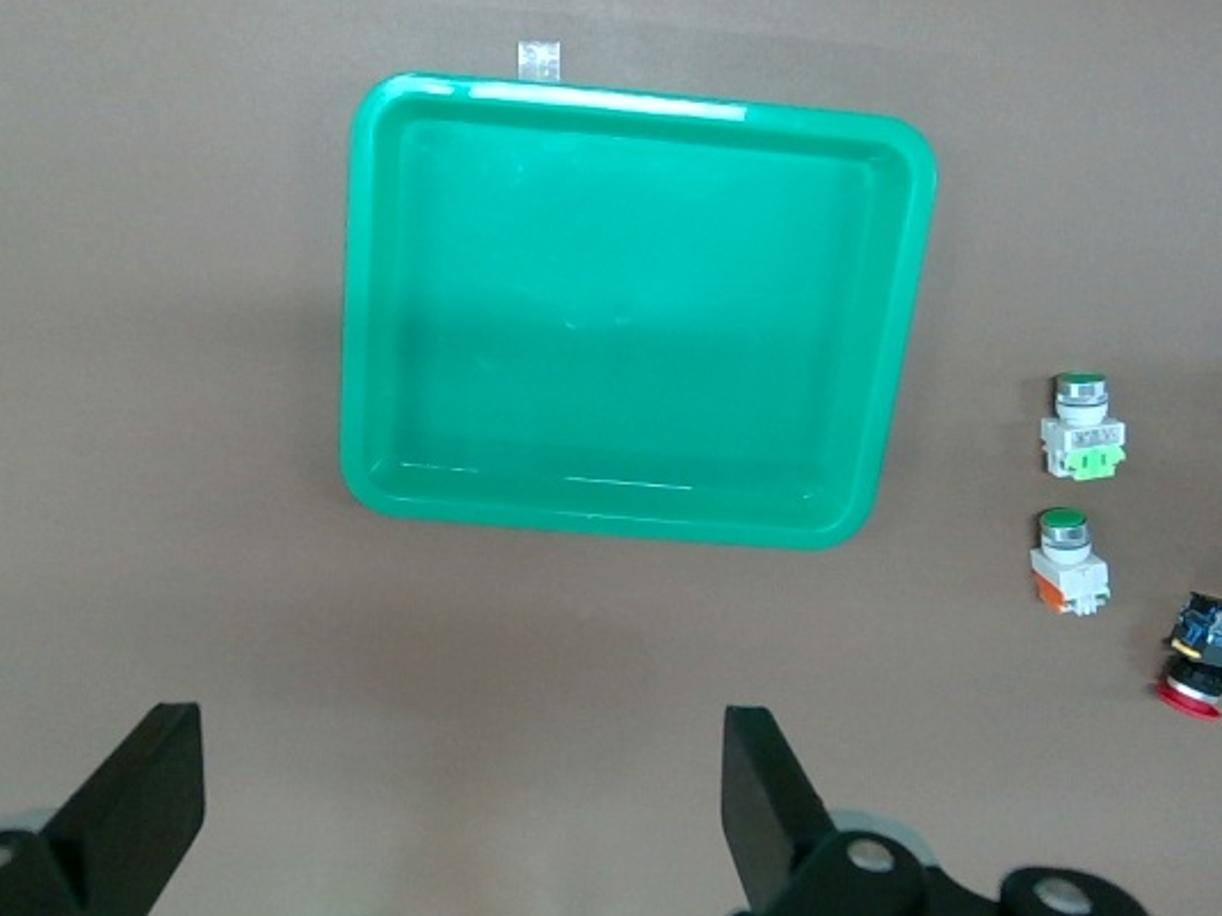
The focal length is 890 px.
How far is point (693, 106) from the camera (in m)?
0.493
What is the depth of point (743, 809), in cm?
13.5
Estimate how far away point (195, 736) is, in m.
0.149
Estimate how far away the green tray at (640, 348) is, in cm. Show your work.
Actual size ~ 33.2 cm
Edge pixels: (346, 287), (908, 336)
Size in pixels = sqrt((908 - 346)**2 + (336 - 287)**2) = 564 px
Depth = focal length * actual size / size in pixels = 890 * 33.2 / 564 = 52.4 cm
